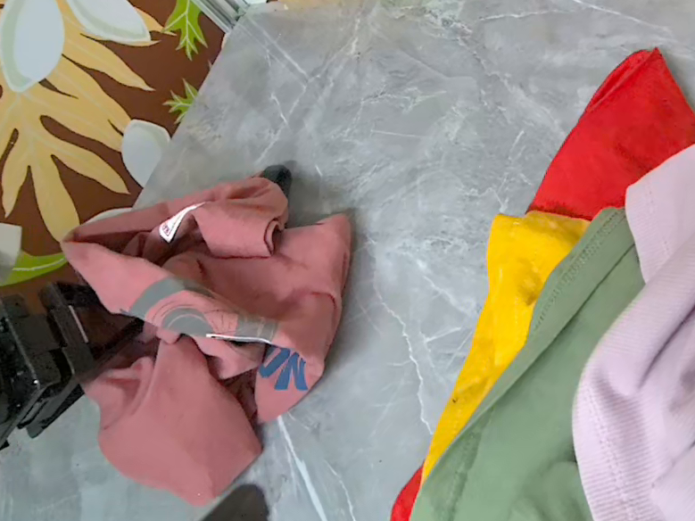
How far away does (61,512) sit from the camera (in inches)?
24.04

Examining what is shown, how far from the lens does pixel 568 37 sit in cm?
47.5

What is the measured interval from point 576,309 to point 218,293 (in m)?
0.304

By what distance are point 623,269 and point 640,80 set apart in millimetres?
180

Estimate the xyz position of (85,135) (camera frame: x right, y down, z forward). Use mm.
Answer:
(-285, -142, 790)

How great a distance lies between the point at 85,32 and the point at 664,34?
649 millimetres

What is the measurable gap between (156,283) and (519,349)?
10.25 inches

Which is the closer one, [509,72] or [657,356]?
[657,356]

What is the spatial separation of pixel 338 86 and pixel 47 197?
34.8 cm

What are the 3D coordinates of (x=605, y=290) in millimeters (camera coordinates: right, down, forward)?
(127, 15, 280)

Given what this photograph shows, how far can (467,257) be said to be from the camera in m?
0.453

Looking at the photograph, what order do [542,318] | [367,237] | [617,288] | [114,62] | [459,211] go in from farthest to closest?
1. [114,62]
2. [367,237]
3. [459,211]
4. [542,318]
5. [617,288]

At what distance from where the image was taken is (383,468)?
431 mm

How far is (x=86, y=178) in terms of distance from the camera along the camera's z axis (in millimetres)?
800

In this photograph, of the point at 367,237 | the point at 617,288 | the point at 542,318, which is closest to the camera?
the point at 617,288

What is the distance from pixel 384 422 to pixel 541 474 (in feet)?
0.582

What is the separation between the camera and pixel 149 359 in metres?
0.508

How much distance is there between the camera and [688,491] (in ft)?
0.624

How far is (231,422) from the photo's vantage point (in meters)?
0.496

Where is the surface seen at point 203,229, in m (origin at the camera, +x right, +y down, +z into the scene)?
(-0.101, -0.026, 0.510)

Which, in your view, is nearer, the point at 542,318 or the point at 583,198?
the point at 542,318

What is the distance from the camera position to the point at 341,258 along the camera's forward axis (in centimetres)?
50.8
